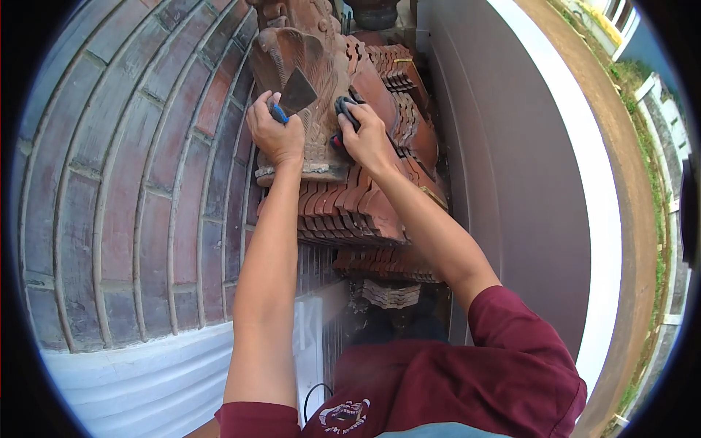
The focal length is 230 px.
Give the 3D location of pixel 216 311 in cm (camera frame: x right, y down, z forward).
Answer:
(-25.4, 18.5, 32.6)

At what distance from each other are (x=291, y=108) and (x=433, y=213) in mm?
259

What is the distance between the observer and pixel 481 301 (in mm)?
244

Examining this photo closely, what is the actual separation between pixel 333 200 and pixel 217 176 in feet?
0.792

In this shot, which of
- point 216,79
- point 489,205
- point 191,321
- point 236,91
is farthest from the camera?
point 489,205

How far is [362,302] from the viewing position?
132.1cm

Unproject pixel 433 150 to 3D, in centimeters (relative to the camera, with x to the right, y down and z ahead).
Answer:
(39.4, -30.4, 104.4)

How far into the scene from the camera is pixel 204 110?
0.299 m

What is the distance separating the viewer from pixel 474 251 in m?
0.306

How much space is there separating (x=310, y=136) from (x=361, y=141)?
10.2 centimetres

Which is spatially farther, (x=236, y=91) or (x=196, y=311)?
(x=236, y=91)

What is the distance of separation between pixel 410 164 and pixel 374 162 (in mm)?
468

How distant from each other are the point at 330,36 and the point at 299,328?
0.768 m

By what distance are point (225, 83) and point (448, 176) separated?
4.000 ft

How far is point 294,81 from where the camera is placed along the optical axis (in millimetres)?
237

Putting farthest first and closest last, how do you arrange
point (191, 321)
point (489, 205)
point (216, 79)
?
point (489, 205), point (216, 79), point (191, 321)

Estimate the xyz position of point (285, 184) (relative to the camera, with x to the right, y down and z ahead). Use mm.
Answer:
(-97, -38, 308)

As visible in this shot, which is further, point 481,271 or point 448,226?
point 448,226

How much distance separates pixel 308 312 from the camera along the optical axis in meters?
0.649

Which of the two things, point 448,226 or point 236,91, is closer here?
point 448,226

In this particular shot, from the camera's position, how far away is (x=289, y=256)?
28.5cm

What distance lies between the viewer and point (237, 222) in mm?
417

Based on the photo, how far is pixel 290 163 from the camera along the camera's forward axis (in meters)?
0.321
